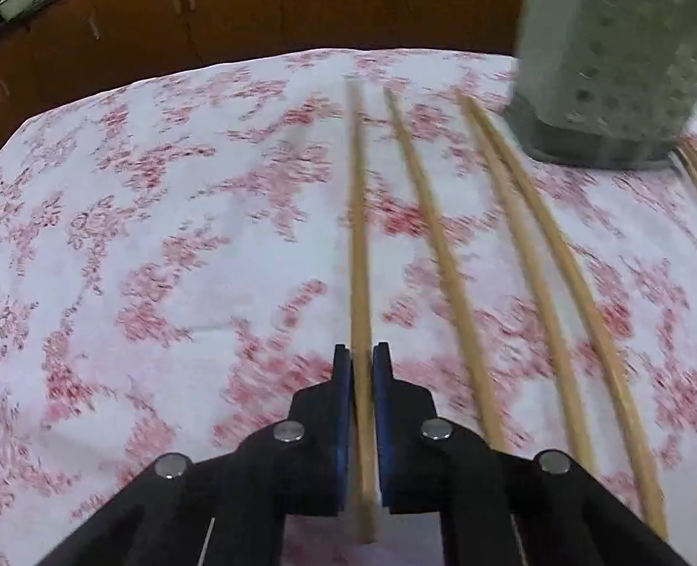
farthest of point (x=130, y=108) and the pink floral cloth @ (x=113, y=262) - Point (x=130, y=108)
the pale green perforated utensil holder @ (x=605, y=43) range from camera - 12.5 cm
lens-to-point (x=109, y=454) distance - 11.4 cm
point (x=497, y=330) distance from lens - 13.7 cm
distance camera to point (x=423, y=34) - 112.4 cm
point (x=134, y=25) distance from viewpoint - 100.3 cm
